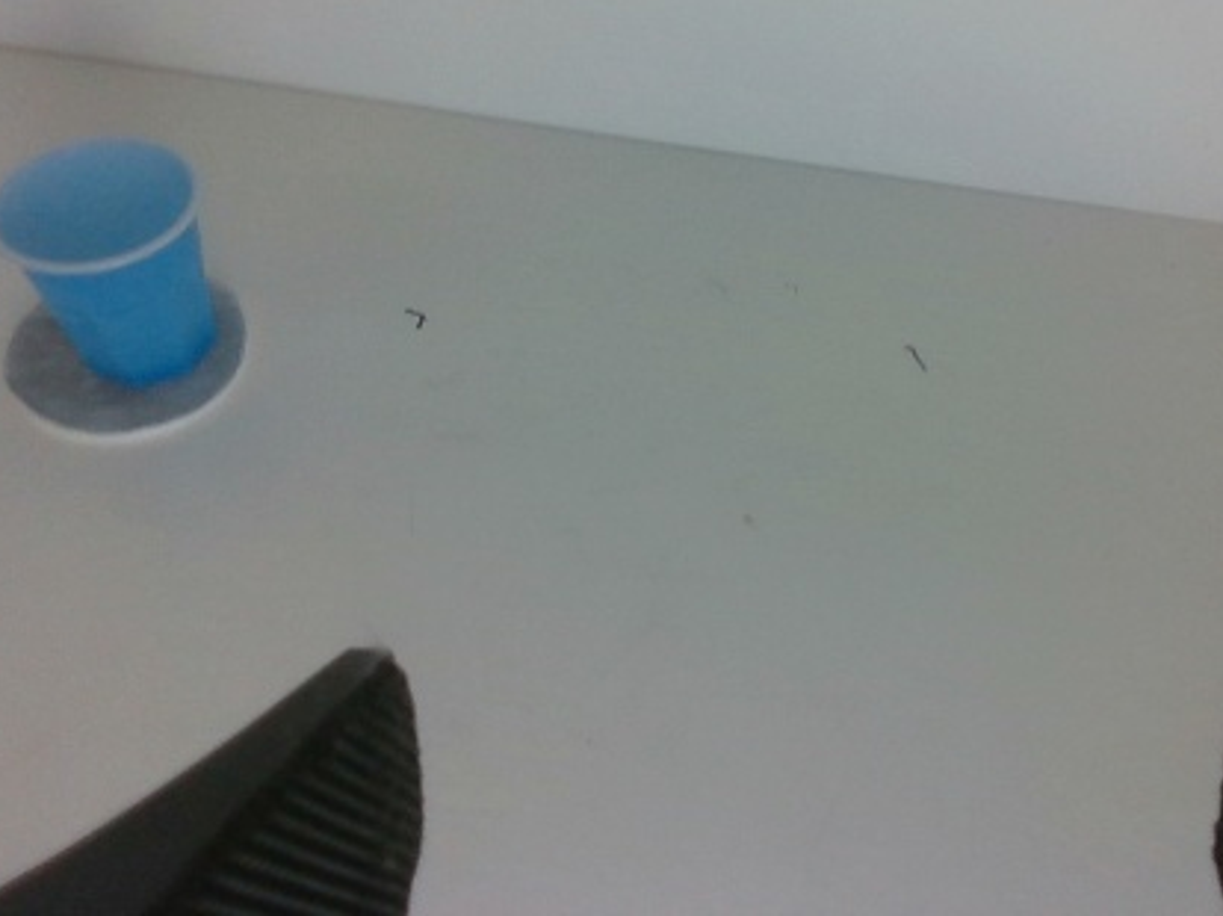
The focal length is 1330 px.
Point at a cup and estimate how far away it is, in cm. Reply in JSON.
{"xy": [93, 208], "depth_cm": 48.7}
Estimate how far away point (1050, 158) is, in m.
0.627
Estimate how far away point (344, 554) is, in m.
0.482
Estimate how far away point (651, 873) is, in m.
0.412
